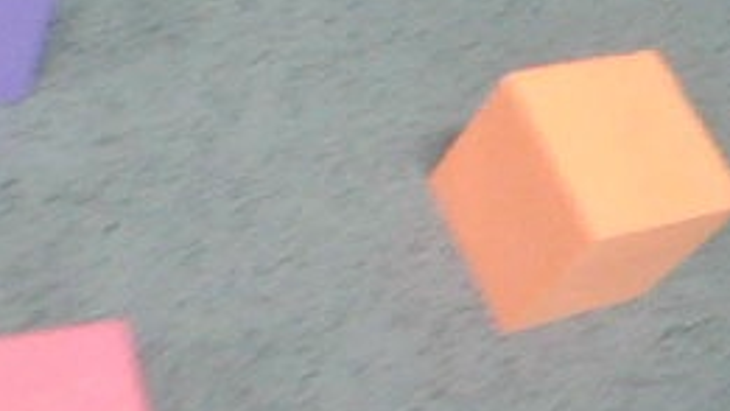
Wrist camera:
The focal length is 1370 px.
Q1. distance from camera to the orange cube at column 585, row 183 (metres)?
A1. approximately 0.396 m

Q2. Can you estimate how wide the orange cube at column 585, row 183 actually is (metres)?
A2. approximately 0.085 m

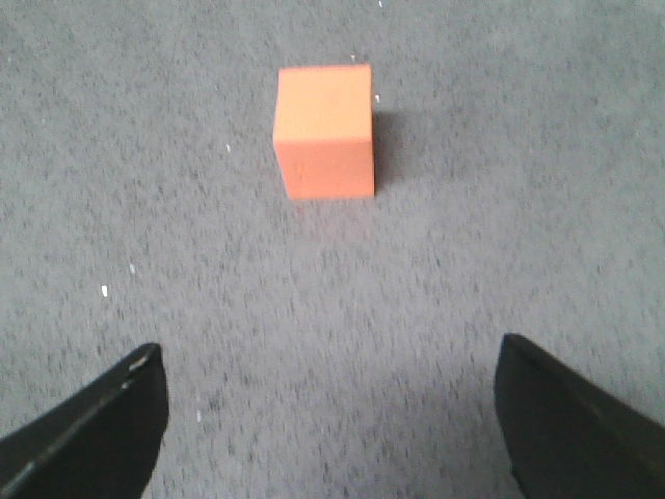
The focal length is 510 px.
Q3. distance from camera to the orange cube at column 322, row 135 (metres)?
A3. approximately 0.302 m

